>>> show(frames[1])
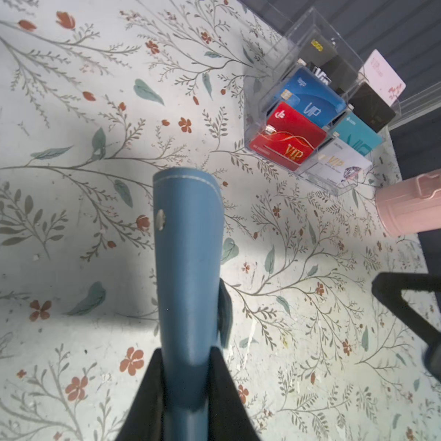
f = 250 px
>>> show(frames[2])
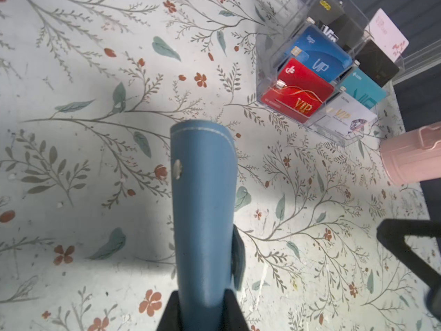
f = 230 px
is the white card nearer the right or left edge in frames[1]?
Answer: right
